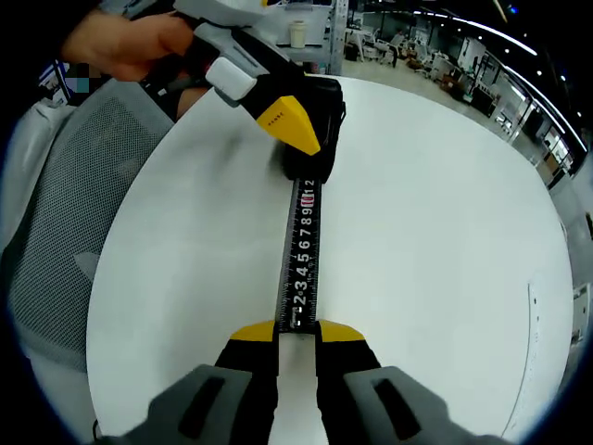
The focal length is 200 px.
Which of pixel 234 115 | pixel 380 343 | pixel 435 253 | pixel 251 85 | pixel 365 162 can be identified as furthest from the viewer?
pixel 234 115

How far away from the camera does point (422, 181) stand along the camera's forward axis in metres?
0.189

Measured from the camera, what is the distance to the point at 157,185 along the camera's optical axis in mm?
185

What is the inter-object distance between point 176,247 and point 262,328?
0.375 feet

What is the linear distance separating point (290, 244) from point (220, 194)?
0.093 metres

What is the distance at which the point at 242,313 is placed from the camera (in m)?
0.128

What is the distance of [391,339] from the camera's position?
118mm

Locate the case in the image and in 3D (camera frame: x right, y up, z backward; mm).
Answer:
(313,120), at (10, 81, -132)

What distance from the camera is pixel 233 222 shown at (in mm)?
162

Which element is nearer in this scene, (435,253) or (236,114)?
(435,253)

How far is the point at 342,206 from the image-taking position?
0.171 metres

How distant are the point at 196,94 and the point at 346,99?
82.1 centimetres

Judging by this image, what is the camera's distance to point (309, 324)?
0.360 ft

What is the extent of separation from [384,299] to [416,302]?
30mm

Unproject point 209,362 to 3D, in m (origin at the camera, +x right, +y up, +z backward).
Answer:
(-0.067, -0.100, -0.108)

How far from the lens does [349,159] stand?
0.199m

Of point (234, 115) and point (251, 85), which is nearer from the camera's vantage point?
point (251, 85)

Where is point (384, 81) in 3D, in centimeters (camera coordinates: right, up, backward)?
(131.0, 230.8, -221.4)

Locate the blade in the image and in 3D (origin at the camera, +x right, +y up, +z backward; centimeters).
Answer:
[302, 259], at (0.1, -2.0, -12.9)
